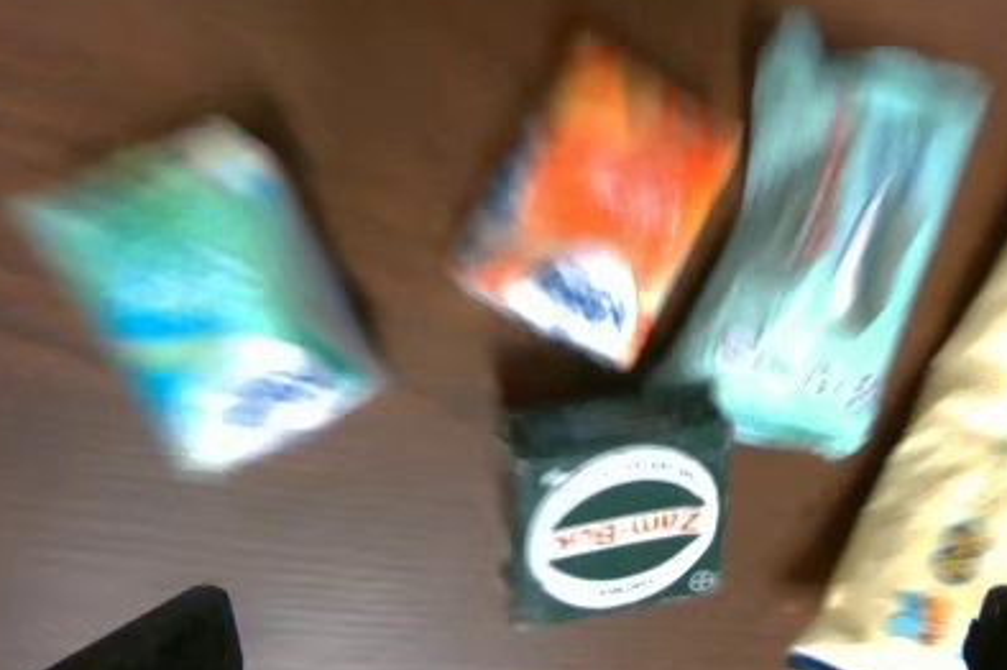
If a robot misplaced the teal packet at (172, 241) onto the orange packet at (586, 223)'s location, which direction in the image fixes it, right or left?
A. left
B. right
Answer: A
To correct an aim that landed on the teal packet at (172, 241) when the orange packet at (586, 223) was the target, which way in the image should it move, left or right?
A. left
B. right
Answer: B
